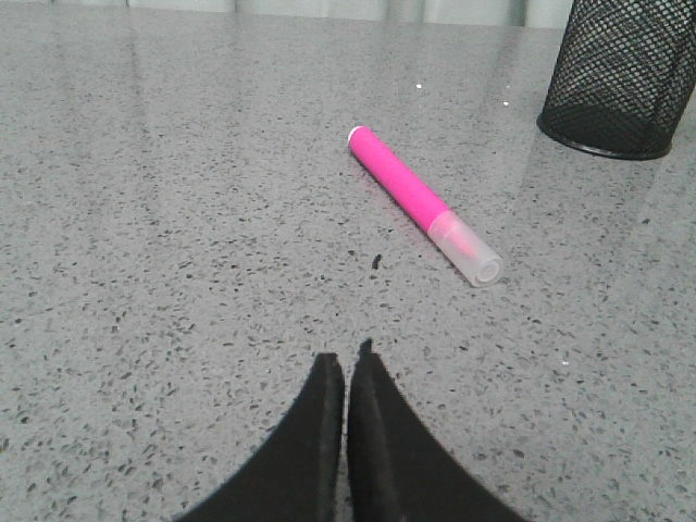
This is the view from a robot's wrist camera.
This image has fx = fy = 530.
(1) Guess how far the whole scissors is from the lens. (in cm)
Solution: Can't see any whole scissors.
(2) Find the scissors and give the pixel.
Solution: Scissors not visible.
(3) Which one's nearer, the point at x=57, y=506 or the bin?
Solution: point at x=57, y=506
